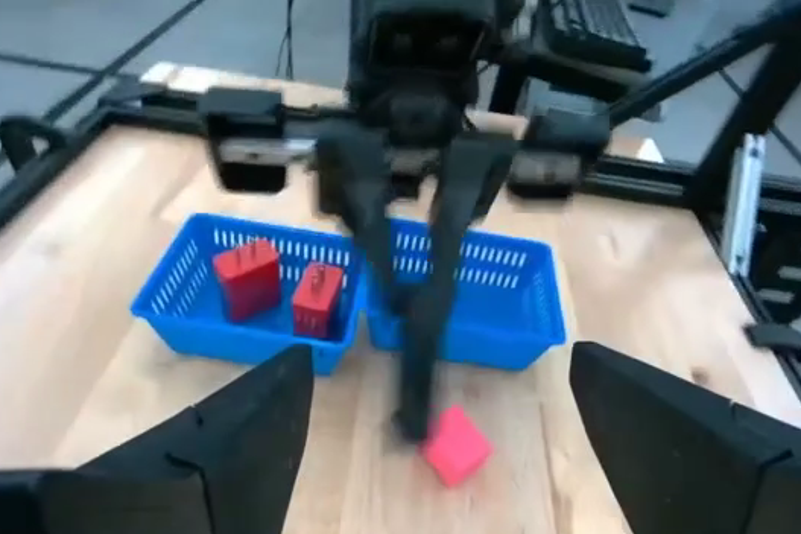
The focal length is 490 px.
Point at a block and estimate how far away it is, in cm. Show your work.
Pixel: (456, 451)
Opposite edges: (431, 465), (475, 427)
Size in the image = √((475 - 431)² + (465 - 427)²) = 58 px
Actual size ≈ 3.9 cm
Distance from the camera = focal length × actual size / size in the image = 490 × 3.9 / 58 = 32.9 cm
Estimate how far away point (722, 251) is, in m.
0.539
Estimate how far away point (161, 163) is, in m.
0.544
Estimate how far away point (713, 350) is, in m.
0.441
